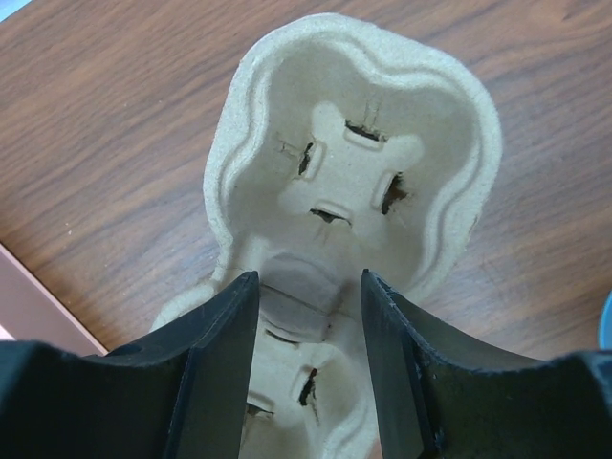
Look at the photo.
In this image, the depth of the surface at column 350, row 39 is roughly 13.5 cm.
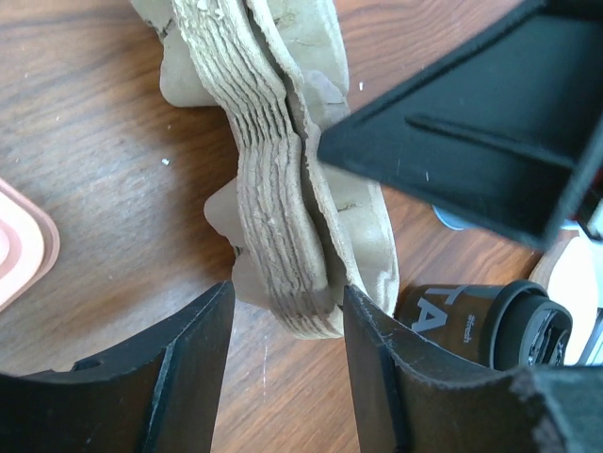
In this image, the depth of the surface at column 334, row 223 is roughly 14.3 cm.
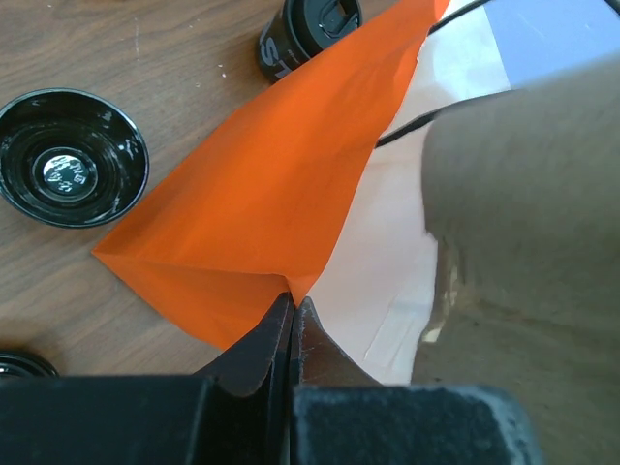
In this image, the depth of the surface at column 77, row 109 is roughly 25.8 cm.
